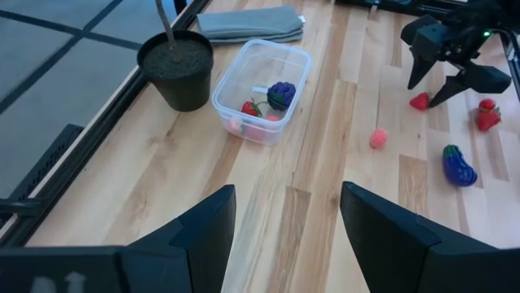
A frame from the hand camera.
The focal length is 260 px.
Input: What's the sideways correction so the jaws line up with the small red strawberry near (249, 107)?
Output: That's 1.3 inches to the left.
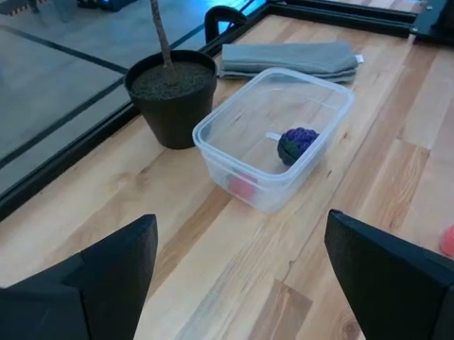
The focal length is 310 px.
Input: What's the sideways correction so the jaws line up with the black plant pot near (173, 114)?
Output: That's 2.3 inches to the left.
